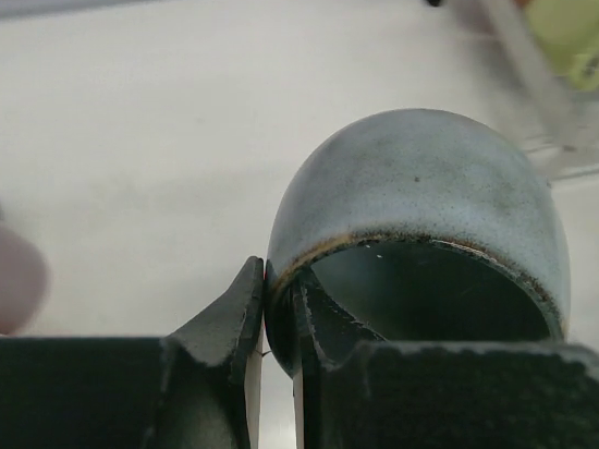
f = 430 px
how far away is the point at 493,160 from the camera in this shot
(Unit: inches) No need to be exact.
The point at 493,160 sits 5 in from the camera.
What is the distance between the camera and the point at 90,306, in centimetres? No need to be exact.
The point at 90,306 lies at roughly 33 cm from the camera.
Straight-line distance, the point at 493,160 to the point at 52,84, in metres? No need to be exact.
distance from the point at 493,160 to the point at 52,84 is roughly 0.44 m
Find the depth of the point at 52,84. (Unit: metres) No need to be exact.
Relative to the camera, the point at 52,84 sits at a depth of 0.42 m.
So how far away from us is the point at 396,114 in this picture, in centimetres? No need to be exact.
Along the camera's viewing axis, the point at 396,114 is 13 cm out.
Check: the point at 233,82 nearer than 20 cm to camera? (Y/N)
N
